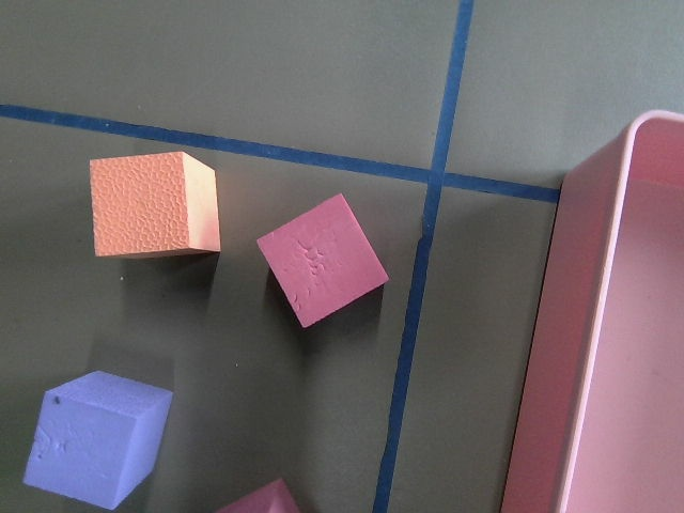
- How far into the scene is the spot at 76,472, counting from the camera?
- 30cm.
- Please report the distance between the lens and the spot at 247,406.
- 36cm.
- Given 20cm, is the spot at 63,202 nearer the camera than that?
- No.
